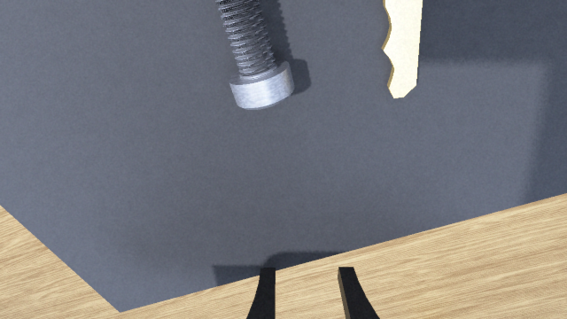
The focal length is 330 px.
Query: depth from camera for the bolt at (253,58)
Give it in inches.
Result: 3.0 inches.
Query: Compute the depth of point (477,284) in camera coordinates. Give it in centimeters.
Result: 134.7 centimeters.
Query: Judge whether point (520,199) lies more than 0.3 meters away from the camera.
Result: No.
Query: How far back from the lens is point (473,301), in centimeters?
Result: 140.6 centimeters.
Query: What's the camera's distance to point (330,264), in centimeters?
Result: 128.9 centimeters.
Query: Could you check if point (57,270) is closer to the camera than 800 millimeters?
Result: No.
